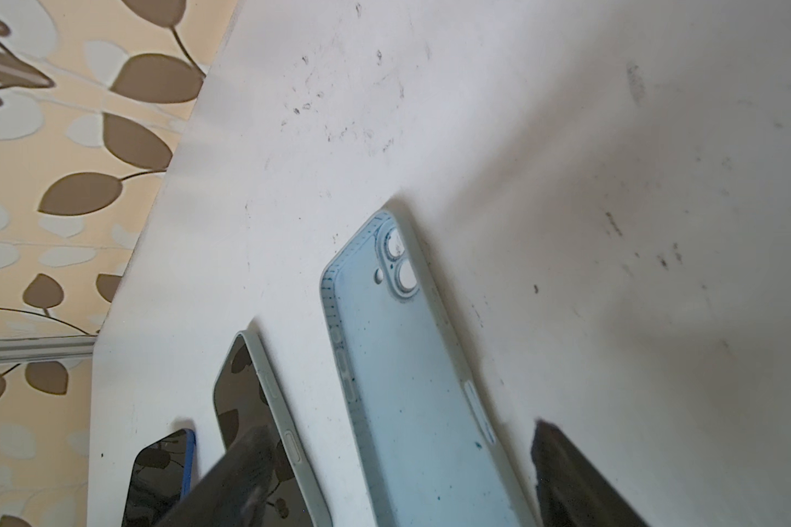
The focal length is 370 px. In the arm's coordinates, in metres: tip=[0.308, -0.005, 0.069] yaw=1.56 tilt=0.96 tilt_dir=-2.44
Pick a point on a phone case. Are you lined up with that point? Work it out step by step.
Phone case: at (451, 511)
Spot straight below the gripper: (513, 408)
Error right in the picture ≈ -0.030 m
Error up in the picture ≈ -0.040 m
Picture right, in the arm's axes = (cos(yaw), sin(yaw)) = (cos(1.56), sin(1.56)) = (0.011, 1.000)
Picture up, in the arm's axes = (-sin(yaw), cos(yaw)) = (-1.000, 0.011)
Move = error right × picture right + error up × picture up = -0.030 × (0.011, 1.000) + (-0.040) × (-1.000, 0.011) = (0.040, -0.030) m
Target = tip + move = (0.308, -0.005) + (0.040, -0.030) = (0.348, -0.035) m
Length of the move = √(0.040² + (-0.030)²) = 0.050 m
Lined up (within 0.02 m)? 0.050 ≥ 0.02, so no
